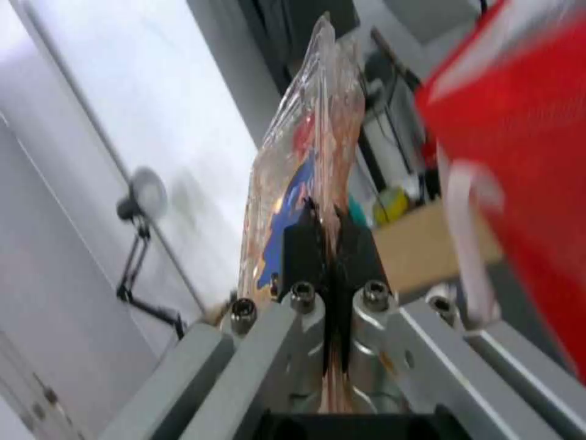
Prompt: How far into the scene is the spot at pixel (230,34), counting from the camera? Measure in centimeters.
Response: The spot at pixel (230,34) has a depth from the camera of 89.2cm.

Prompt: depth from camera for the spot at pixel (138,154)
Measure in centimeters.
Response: The spot at pixel (138,154) appears at a camera distance of 104.2cm.

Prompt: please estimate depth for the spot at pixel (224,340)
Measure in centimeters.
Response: The depth of the spot at pixel (224,340) is 8.0cm.

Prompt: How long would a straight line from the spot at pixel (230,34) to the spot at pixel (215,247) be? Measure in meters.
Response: distance from the spot at pixel (230,34) to the spot at pixel (215,247) is roughly 0.530m

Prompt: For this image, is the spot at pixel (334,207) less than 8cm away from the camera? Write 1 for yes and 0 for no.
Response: 0

